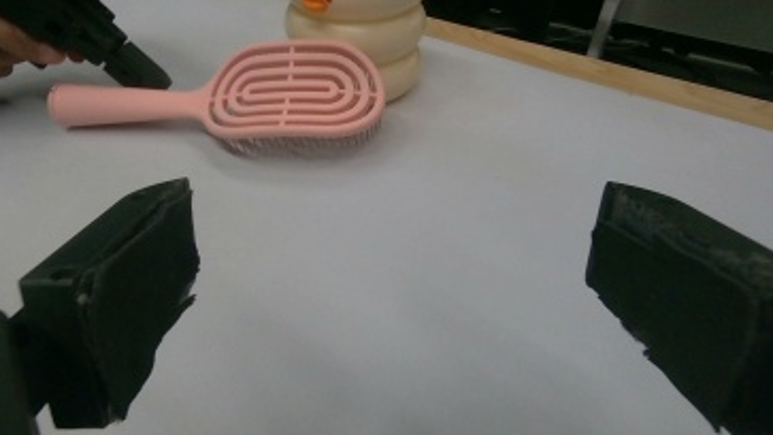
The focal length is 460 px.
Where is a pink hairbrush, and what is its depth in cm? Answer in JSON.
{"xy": [292, 99], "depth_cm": 28.8}
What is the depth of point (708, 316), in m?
0.064
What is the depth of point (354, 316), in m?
0.205
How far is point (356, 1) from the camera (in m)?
0.287
